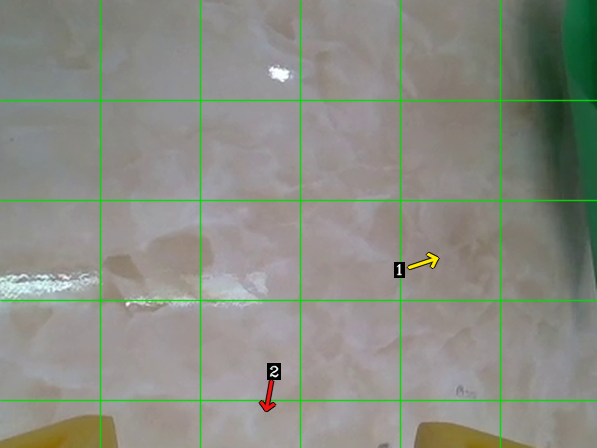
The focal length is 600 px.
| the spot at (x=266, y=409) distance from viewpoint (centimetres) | 22.8 |
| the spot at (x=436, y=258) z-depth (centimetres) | 28.2 |
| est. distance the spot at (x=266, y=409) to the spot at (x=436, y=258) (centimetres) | 10.9 |
